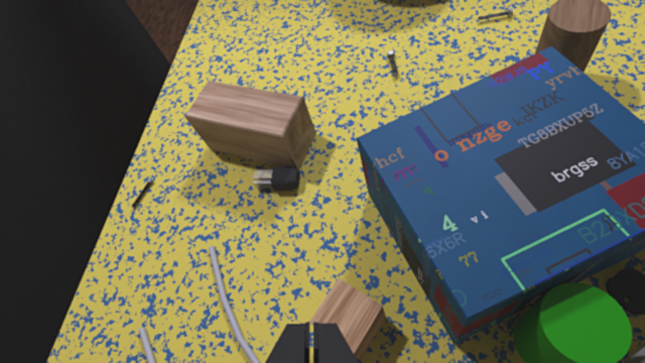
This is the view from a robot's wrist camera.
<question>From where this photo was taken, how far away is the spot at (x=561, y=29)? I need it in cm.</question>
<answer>I'd estimate 23.5 cm.</answer>
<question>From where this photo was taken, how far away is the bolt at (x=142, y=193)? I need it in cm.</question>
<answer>I'd estimate 31.2 cm.</answer>
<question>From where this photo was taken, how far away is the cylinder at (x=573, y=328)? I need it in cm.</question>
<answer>I'd estimate 16.2 cm.</answer>
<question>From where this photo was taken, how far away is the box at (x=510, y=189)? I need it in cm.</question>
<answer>I'd estimate 18.3 cm.</answer>
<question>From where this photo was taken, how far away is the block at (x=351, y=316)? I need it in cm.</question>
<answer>I'd estimate 20.7 cm.</answer>
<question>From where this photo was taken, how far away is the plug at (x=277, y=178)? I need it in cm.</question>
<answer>I'd estimate 28.0 cm.</answer>
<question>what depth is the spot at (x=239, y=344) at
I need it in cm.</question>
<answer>About 24.0 cm from the camera.</answer>
